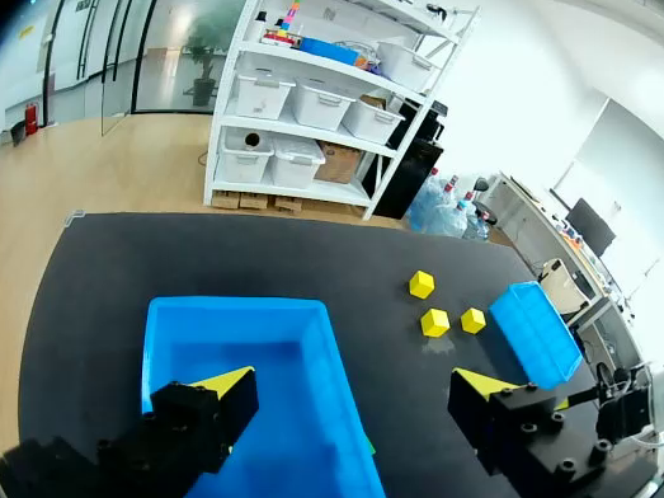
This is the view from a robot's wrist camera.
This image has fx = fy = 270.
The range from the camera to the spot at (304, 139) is 1.63 m.
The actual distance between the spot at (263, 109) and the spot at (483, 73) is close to 1.91 m.
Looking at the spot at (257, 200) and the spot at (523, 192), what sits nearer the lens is the spot at (257, 200).
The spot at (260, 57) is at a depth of 1.32 m.
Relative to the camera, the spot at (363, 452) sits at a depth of 0.16 m.
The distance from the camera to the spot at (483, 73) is 1.70 m.
